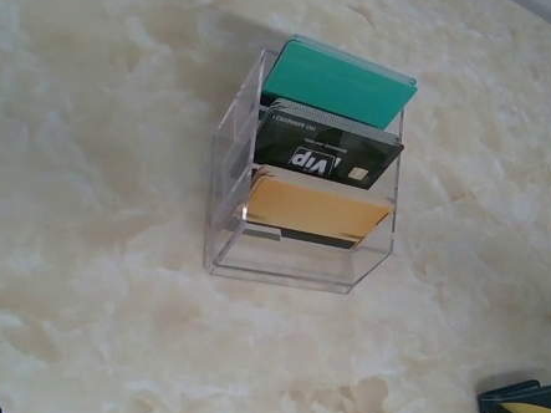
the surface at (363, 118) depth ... 32 cm.
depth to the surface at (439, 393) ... 35 cm.
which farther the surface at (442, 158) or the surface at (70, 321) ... The surface at (442, 158).
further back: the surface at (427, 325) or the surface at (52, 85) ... The surface at (427, 325).
